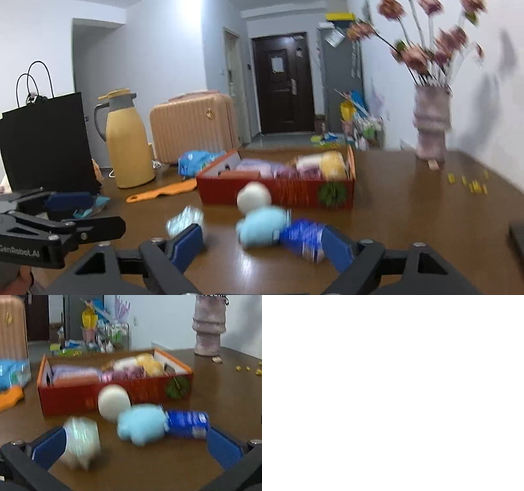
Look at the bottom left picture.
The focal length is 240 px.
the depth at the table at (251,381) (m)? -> 0.664 m
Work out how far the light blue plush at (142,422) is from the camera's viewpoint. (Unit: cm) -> 38.3 cm
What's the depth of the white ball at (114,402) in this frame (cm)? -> 42.9 cm
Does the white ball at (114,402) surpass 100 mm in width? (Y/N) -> N
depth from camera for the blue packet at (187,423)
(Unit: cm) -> 39.5 cm
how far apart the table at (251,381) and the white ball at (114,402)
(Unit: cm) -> 45.1 cm
